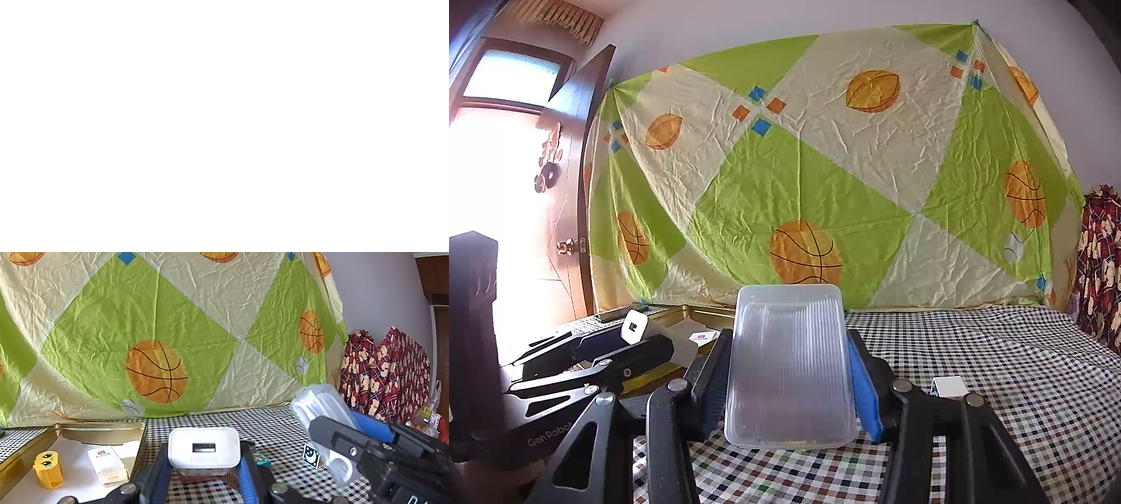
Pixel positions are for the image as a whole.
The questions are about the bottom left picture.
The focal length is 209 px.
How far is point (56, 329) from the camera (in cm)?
39.3
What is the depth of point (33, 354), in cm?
39.5
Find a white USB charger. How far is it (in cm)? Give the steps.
Pixel: (204, 448)
Edges: (168, 450), (240, 450)
Apparent span = 240 − 168 = 72 px
Actual span ≈ 3.8 cm
Distance from the camera = focal length × actual span ÷ apparent span = 209 × 3.8 ÷ 72 = 11.0 cm
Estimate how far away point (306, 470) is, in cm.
28.3
